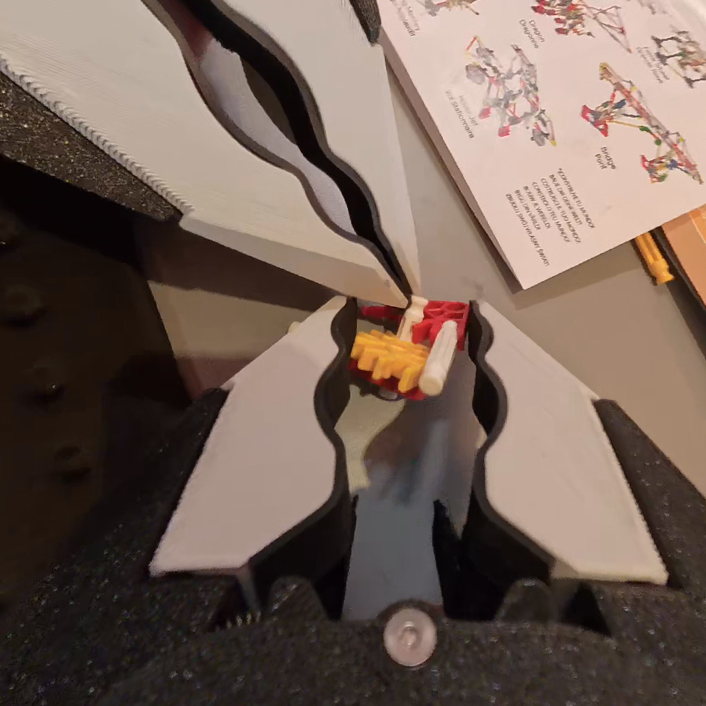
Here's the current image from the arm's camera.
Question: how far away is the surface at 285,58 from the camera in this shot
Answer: 9.5 centimeters

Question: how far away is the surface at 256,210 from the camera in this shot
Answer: 10.4 centimeters

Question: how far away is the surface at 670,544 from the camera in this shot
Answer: 6.0 centimeters

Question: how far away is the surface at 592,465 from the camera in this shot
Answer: 7.3 centimeters

